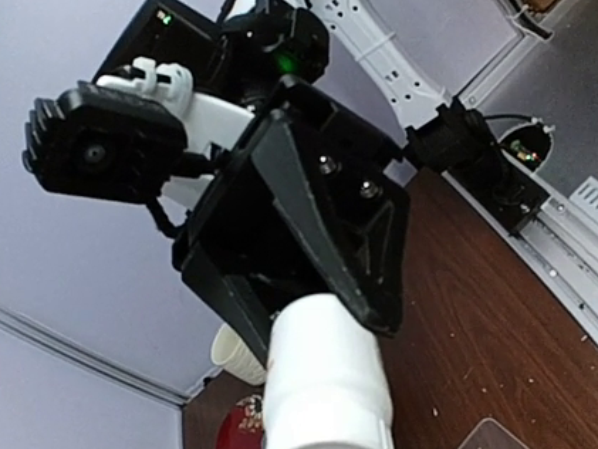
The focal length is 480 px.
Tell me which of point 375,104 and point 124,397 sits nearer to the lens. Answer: Point 375,104, it seems.
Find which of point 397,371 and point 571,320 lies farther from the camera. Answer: point 397,371
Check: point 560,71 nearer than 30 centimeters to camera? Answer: no
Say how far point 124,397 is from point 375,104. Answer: Estimated: 75.5 centimeters.
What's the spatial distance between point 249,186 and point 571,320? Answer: Approximately 39.4 centimeters.
